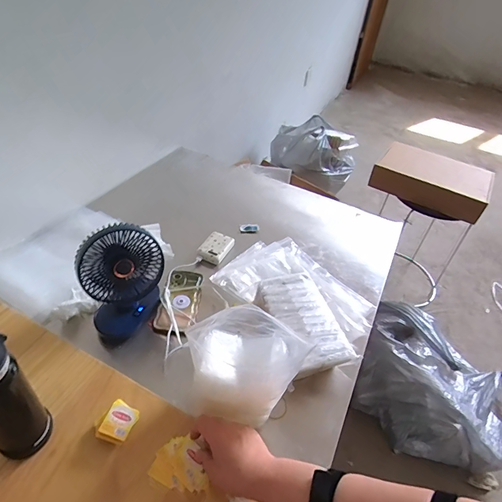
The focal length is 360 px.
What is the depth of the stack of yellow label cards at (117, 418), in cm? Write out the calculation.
Edge pixels: (123, 400), (99, 438)
Physical size parallel to the image plane ≈ 6.4 cm
Size in the image = √((123 − 99)² + (438 − 400)²) = 45 px
Depth = focal length × physical size ÷ size in the image = 360 × 6.4 ÷ 45 = 51.2 cm
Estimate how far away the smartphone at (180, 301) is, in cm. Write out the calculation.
Edge pixels: (190, 271), (165, 334)
Physical size parallel to the image plane ≈ 14.5 cm
Size in the image = √((190 − 165)² + (334 − 271)²) = 68 px
Depth = focal length × physical size ÷ size in the image = 360 × 14.5 ÷ 68 = 76.8 cm
